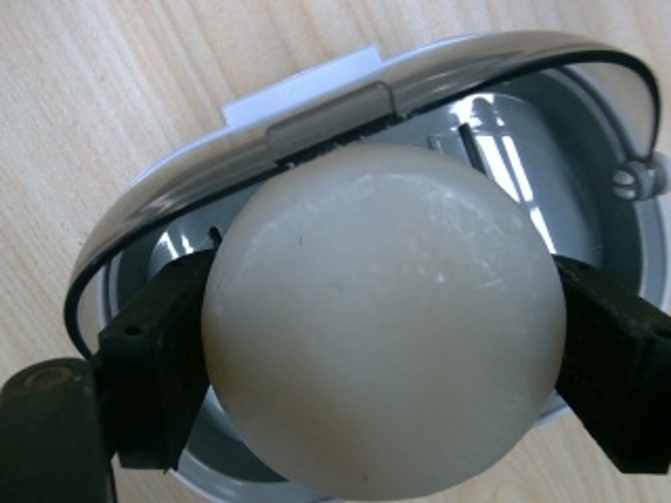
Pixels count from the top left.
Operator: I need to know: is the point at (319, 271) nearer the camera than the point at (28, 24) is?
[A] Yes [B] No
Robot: A
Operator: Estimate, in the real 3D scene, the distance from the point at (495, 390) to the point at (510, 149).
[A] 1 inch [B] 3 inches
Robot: B
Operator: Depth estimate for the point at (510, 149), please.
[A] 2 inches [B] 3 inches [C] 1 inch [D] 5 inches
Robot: D
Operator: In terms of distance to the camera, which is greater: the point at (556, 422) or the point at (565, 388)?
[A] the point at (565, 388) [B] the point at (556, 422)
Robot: B
